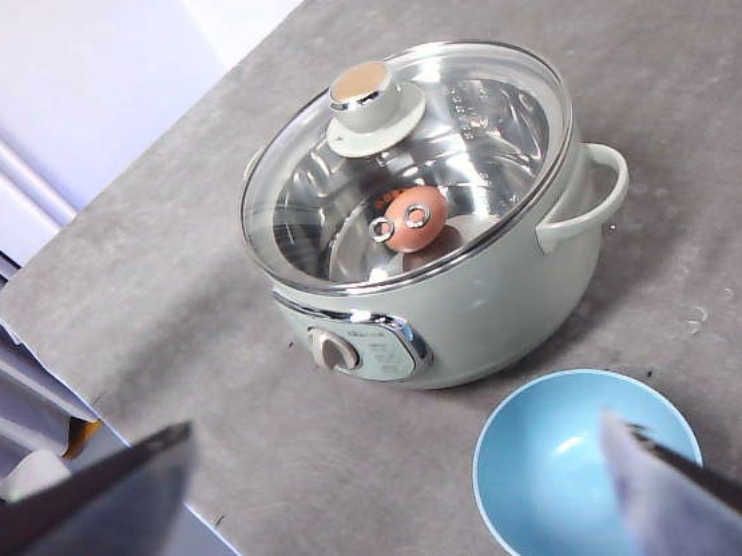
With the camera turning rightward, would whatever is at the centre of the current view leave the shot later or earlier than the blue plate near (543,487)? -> earlier
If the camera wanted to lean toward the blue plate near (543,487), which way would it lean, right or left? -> right
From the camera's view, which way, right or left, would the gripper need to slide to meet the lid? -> right
